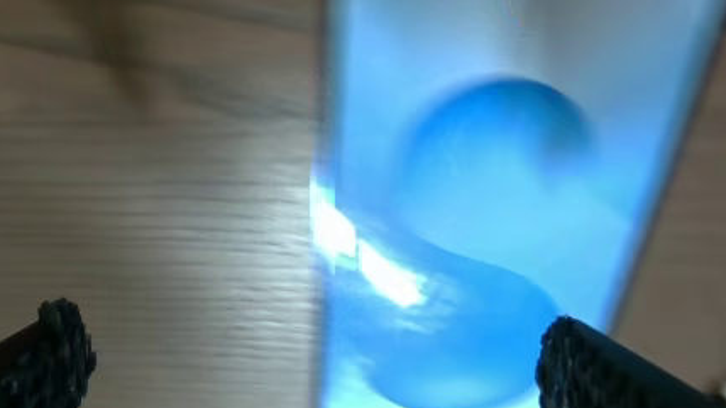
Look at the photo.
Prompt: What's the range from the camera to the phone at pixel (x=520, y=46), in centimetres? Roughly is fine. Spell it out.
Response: eleven centimetres

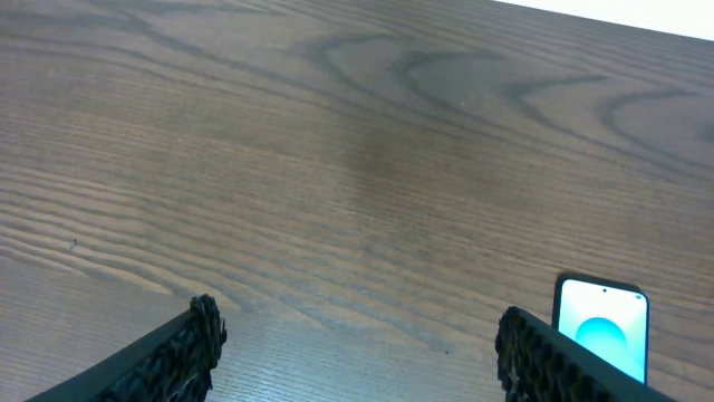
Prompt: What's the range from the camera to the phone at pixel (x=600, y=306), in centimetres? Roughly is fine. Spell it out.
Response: thirty centimetres

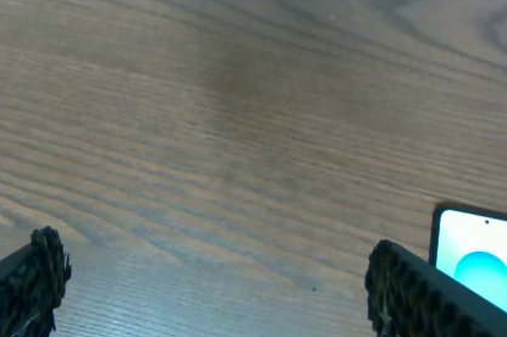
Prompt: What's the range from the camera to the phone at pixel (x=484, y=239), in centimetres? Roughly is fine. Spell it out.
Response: thirty centimetres

